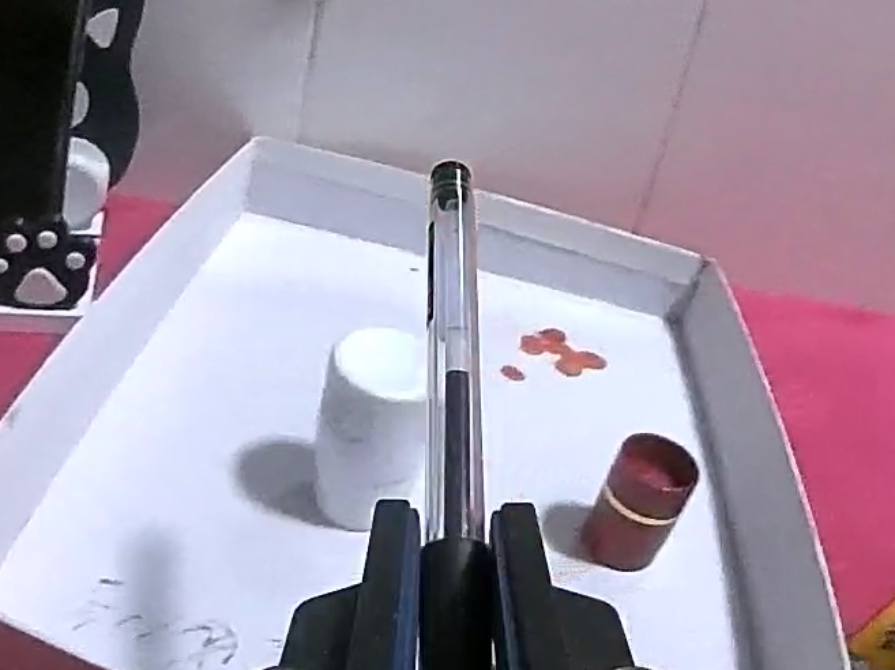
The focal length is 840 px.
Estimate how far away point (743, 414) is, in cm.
33.9
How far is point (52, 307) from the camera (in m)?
0.31
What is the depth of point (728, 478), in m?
0.33
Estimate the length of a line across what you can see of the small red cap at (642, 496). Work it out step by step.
Real size ~ 4.9 cm
Edge pixels: (609, 568), (670, 439)
Size in pixels = sqrt((670 - 609)**2 + (568 - 439)**2) = 143 px
